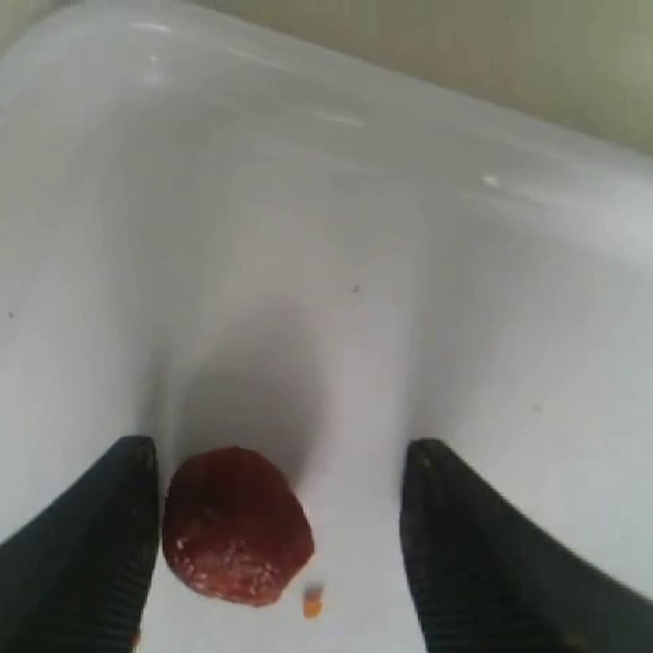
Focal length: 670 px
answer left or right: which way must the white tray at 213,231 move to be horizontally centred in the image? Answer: right
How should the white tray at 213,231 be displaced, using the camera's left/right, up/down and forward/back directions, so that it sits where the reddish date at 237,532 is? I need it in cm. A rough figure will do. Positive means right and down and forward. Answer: (1, 5, -2)
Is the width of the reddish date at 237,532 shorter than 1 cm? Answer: nope
